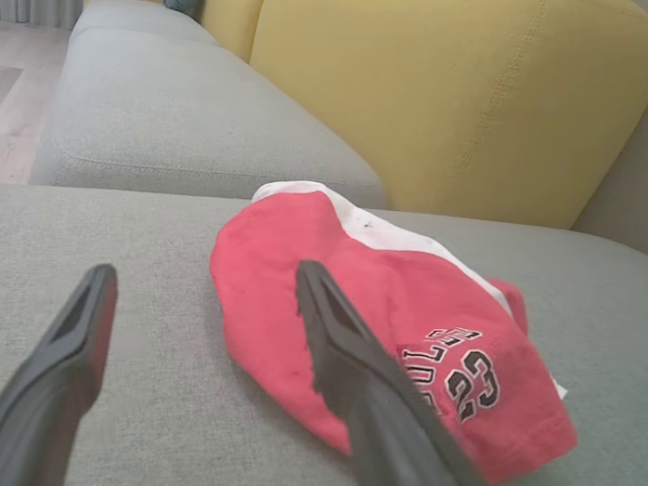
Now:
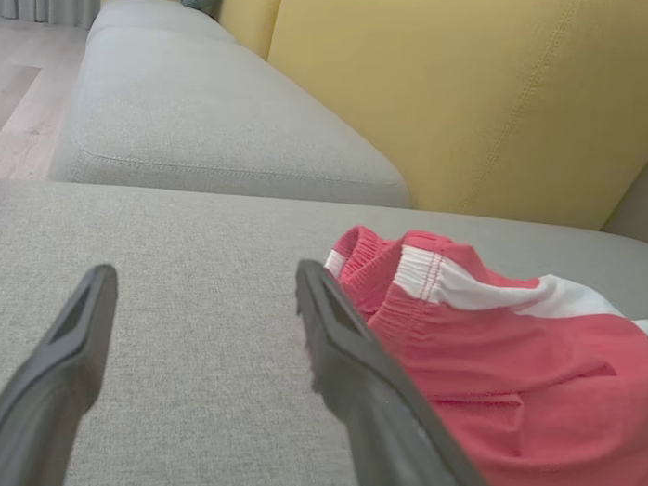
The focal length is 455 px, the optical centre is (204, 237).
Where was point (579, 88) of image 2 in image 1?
[548, 92]
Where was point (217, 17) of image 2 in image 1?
[200, 19]
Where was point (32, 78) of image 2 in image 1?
[14, 79]
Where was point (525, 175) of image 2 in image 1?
[497, 176]
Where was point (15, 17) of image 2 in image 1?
out of view
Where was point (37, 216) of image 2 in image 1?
[18, 220]
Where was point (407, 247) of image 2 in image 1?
moved
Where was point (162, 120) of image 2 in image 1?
[143, 123]
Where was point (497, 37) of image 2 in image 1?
[469, 42]
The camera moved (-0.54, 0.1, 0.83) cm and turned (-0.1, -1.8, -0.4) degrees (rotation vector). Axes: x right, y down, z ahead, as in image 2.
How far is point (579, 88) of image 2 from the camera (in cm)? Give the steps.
Match in image 1: (548, 92)
Lens distortion: too large to triangulate
Estimated depth ≈ 59.4 cm
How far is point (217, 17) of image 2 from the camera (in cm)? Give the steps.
Match in image 1: (200, 19)
Lens distortion: small
Without the rotation = (200, 19) rotated by (0.1, 1.8, 0.4) degrees = (216, 18)
Shift in x = 216 - 217 = -1 px, too small to triangulate
Estimated depth ≈ 234.5 cm
